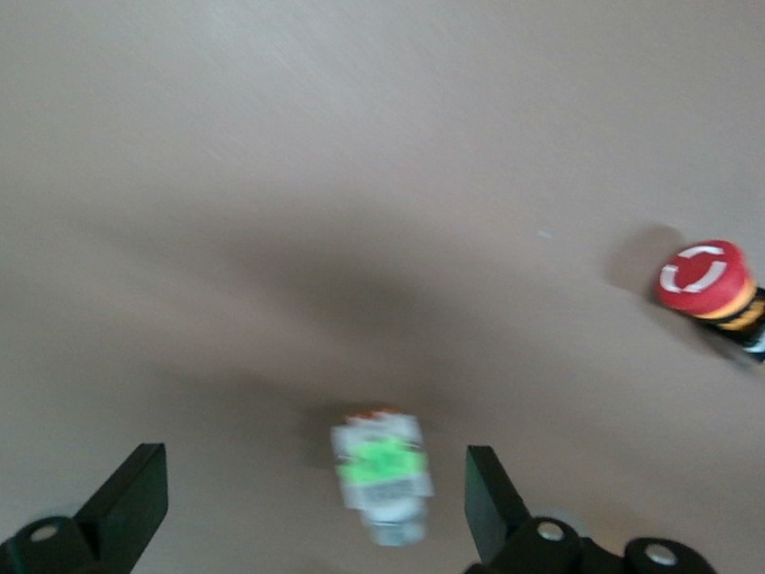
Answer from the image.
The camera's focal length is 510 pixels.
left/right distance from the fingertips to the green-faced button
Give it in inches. 1.0 inches to the right
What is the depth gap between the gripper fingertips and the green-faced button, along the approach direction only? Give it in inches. 3.2 inches
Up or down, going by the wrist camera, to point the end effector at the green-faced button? Down
